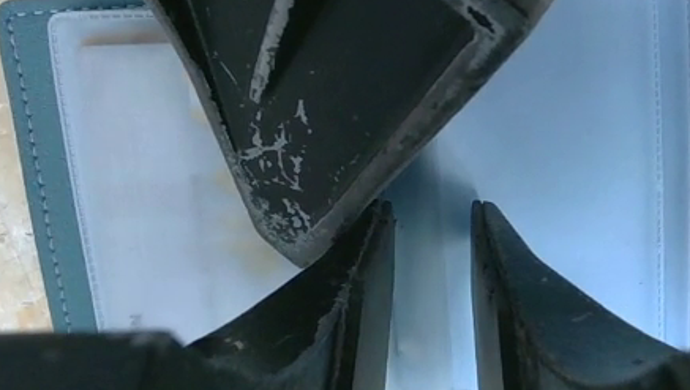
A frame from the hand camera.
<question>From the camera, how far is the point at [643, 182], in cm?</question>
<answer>It's about 15.6 centimetres away.</answer>
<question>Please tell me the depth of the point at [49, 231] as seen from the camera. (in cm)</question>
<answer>15.7 centimetres, roughly.</answer>
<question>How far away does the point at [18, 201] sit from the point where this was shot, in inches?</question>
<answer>That's 6.4 inches.</answer>
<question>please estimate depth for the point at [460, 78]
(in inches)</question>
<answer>Looks like 3.0 inches.</answer>
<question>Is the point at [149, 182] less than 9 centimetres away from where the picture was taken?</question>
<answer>no</answer>
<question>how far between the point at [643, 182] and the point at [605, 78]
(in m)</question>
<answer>The distance is about 0.027 metres.</answer>
